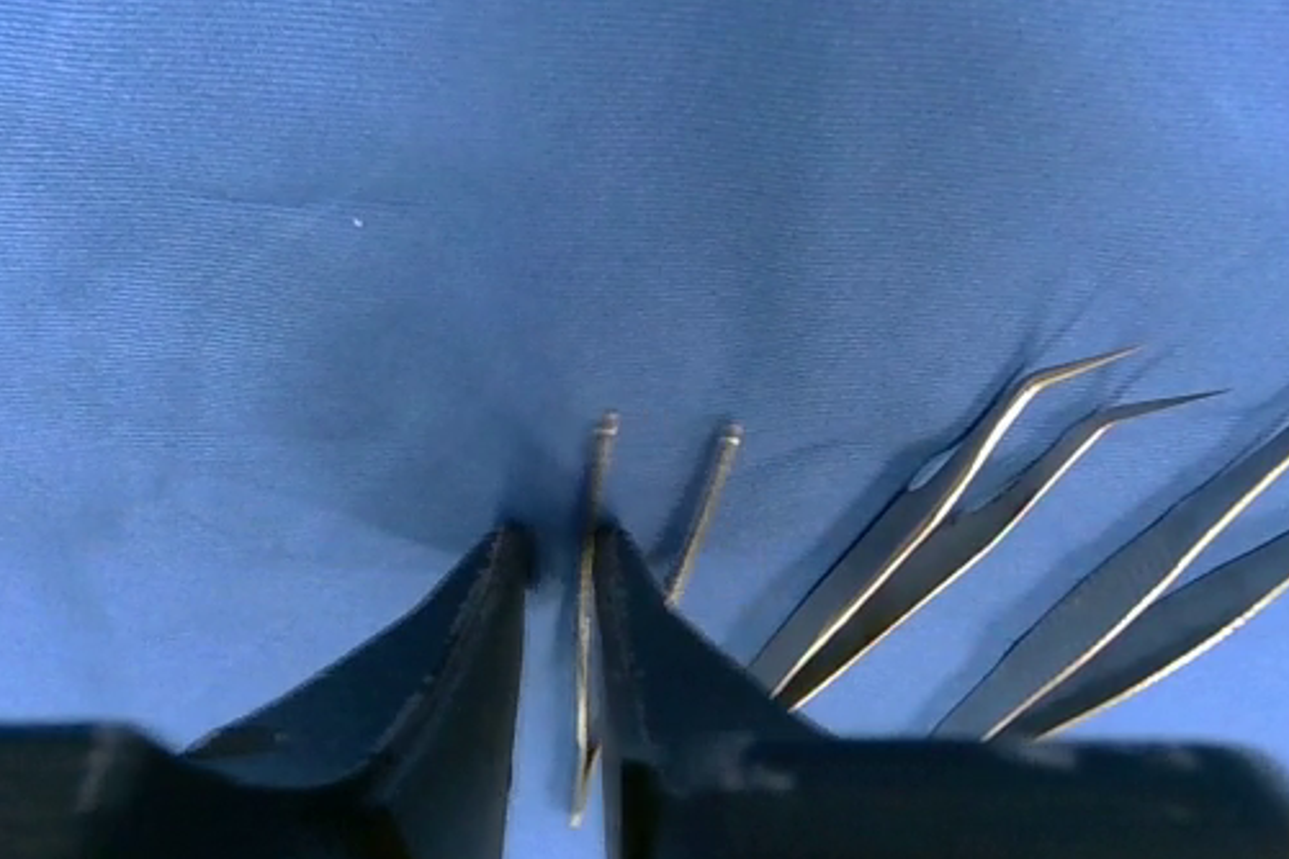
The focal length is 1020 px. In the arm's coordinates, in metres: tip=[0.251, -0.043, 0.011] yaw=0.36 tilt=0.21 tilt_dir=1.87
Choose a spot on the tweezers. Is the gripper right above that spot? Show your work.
Tweezers: pixel (1112, 597)
Going straight down, the gripper lands at: (562, 547)
Offset right in the image ≈ 0.083 m
Offset up in the image ≈ -0.008 m
Image right, in the arm's axes = (cos(yaw), sin(yaw)) = (cos(0.36), sin(0.36)) = (0.936, 0.352)
Image up, in the arm's axes = (-sin(yaw), cos(yaw)) = (-0.352, 0.936)
Move = offset right × image right + offset up × image up = 0.083 × (0.936, 0.352) + (-0.008) × (-0.352, 0.936) = (0.081, 0.022) m
Goal = tip + move = (0.251, -0.043) + (0.081, 0.022) = (0.332, -0.021) m
Distance to move = √(0.081² + 0.022²) = 0.084 m
Lined up (within 0.02 m)? 0.084 ≥ 0.02, so no
